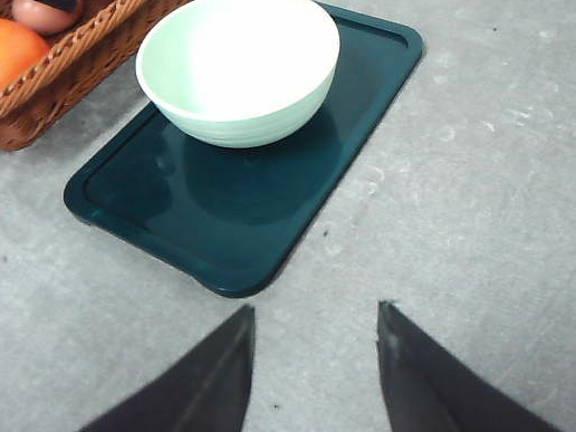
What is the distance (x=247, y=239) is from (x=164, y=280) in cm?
5.5

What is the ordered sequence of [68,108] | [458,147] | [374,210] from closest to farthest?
1. [374,210]
2. [458,147]
3. [68,108]

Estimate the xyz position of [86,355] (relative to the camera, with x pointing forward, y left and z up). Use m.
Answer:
(0.293, 0.112, -0.078)

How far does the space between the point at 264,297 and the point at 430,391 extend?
0.727 ft

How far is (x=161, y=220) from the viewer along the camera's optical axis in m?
0.335

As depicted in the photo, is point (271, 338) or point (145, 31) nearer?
point (271, 338)

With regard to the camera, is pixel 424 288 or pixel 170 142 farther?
pixel 170 142

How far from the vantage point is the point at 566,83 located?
37.0cm

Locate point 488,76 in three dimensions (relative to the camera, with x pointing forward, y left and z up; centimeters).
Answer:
(38.2, -15.5, 10.8)

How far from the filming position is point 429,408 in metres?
0.082

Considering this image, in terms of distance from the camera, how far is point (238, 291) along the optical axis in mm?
295

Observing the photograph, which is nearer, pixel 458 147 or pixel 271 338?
pixel 271 338

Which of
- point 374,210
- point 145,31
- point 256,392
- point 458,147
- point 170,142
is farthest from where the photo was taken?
point 145,31

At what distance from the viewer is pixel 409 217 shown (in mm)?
319

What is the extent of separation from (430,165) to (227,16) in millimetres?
185

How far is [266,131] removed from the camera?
0.313m

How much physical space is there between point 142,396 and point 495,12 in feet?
1.459

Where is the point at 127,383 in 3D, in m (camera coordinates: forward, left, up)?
(0.281, 0.086, -0.090)

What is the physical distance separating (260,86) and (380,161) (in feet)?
0.361

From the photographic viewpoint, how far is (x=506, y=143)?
0.344 m

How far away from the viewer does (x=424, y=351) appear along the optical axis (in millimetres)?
98

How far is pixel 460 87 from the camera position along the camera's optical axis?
14.88 inches

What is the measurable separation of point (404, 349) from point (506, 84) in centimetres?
33.6
